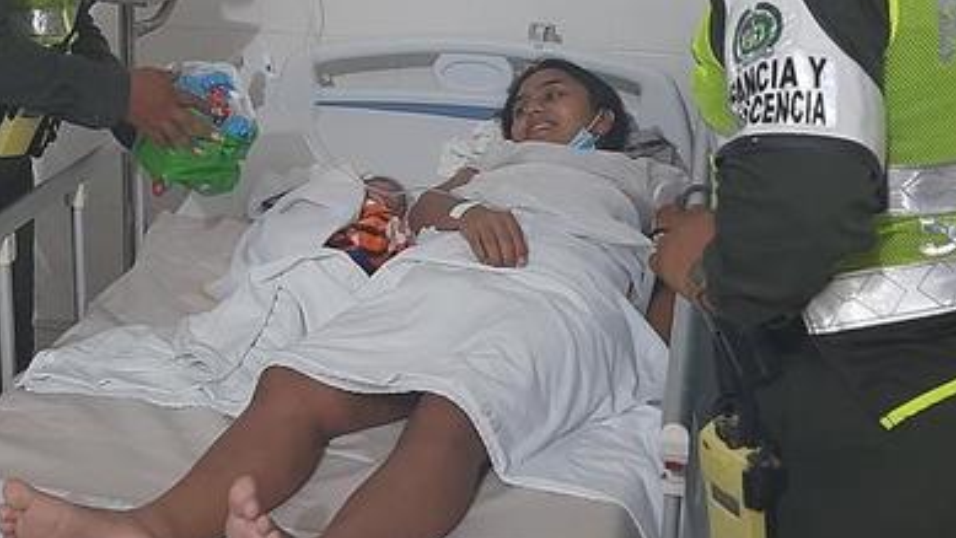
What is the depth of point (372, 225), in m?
2.741
